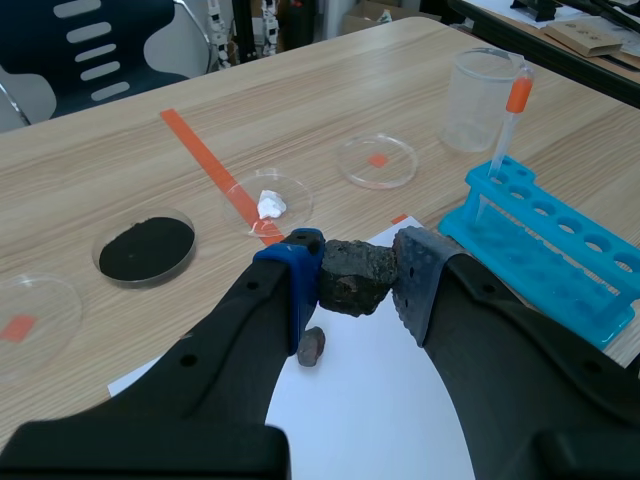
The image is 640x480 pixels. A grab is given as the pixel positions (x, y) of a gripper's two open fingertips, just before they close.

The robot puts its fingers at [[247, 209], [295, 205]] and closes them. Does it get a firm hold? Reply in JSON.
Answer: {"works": true}

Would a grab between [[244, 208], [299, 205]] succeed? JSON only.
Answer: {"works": true}

